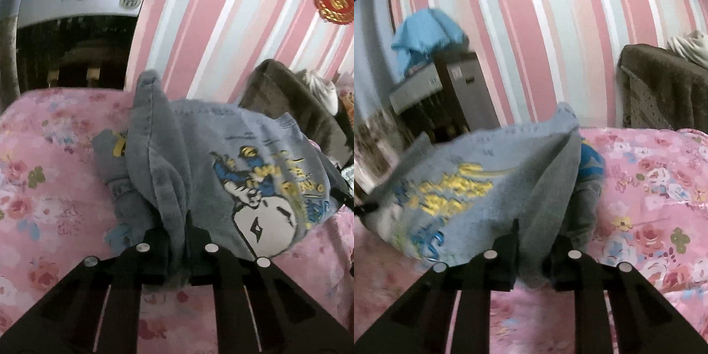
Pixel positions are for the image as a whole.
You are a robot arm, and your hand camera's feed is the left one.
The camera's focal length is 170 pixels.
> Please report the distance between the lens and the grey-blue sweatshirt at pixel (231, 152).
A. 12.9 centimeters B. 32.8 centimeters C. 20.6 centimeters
C.
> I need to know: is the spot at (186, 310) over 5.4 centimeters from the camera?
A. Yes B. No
A.
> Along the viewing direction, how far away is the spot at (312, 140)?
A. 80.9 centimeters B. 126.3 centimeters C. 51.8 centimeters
C.
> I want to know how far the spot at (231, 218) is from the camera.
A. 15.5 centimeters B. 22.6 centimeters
A.
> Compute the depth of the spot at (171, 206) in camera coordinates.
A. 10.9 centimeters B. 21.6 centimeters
A.
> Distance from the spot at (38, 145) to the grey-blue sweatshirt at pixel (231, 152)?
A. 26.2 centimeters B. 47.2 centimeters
A.
